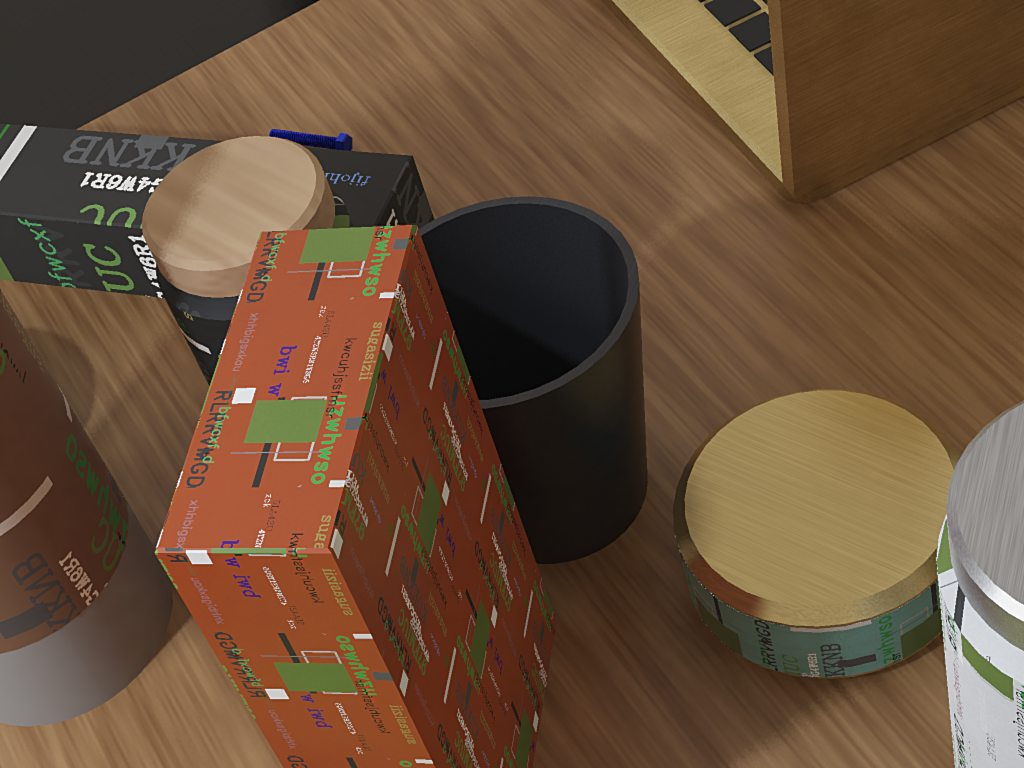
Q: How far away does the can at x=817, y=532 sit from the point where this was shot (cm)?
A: 54.2 cm
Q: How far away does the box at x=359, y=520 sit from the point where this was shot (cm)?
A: 41.6 cm
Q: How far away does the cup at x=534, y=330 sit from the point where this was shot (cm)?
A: 60.7 cm
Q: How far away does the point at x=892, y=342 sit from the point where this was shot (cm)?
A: 62.7 cm
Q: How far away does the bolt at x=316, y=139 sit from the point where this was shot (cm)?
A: 75.0 cm
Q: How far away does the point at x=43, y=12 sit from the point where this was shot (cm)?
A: 252.0 cm
